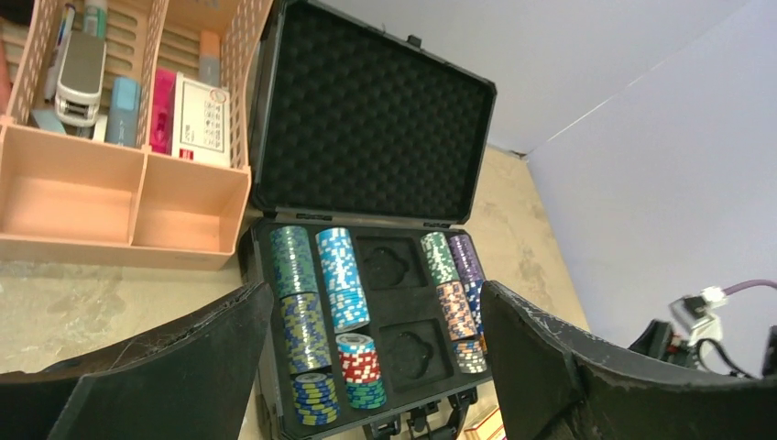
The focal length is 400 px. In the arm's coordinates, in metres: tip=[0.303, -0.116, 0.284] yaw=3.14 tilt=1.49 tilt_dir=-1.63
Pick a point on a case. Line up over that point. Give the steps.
Case: pixel (370, 119)
Where the gripper would land: (209, 397)
Offset right in the image ≈ 0.084 m
Offset up in the image ≈ 0.308 m
Image right, in the arm's axes = (cos(yaw), sin(yaw)) = (cos(3.14), sin(3.14)) = (-1.000, 0.002)
Image up, in the arm's axes = (-sin(yaw), cos(yaw)) = (-0.002, -1.000)
Move = offset right × image right + offset up × image up = 0.084 × (-1.000, 0.002) + 0.308 × (-0.002, -1.000) = (-0.085, -0.308) m
New position = tip + move = (0.303, -0.116) + (-0.085, -0.308) = (0.218, -0.424) m
Distance to move = √((-0.085)² + (-0.308)²) = 0.320 m
Already lined up (within 0.02 m)? 0.320 ≥ 0.02, so no
